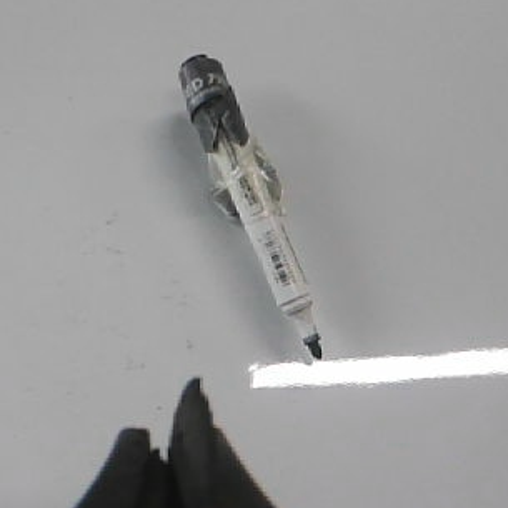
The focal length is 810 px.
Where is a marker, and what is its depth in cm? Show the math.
Position in the image: (242, 170)
Endpoints: (201, 55), (289, 317)
Size in pixels = √((289 − 201)² + (317 − 55)²) = 276 px
Real size ≈ 11.5 cm
Distance = focal length × real size / size in pixels = 810 × 11.5 / 276 = 33.8 cm
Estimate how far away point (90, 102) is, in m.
0.372
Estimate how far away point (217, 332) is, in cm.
35.4
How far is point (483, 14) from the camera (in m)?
0.375
